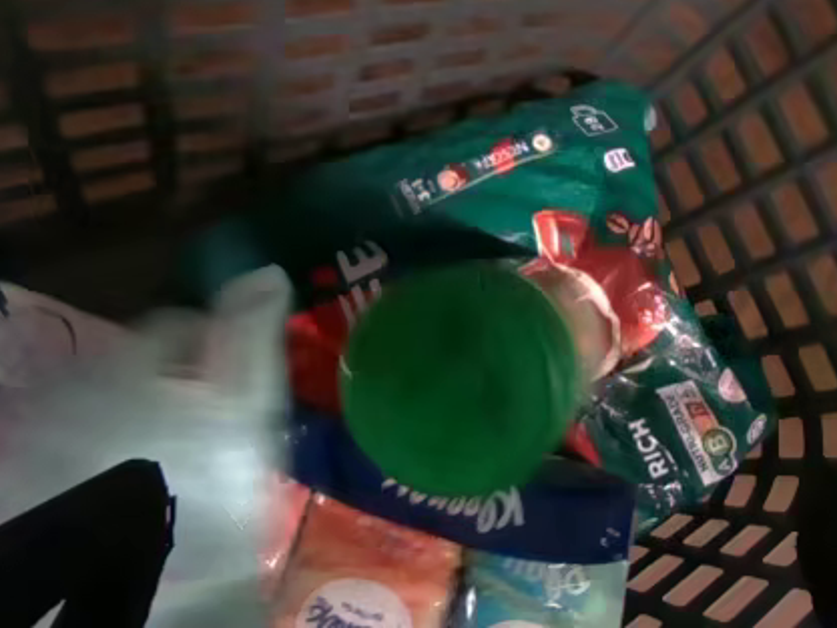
Prompt: how far the basket @ column 261, row 13 from gripper fingers
Give it in millimeters.
Response: 160 mm

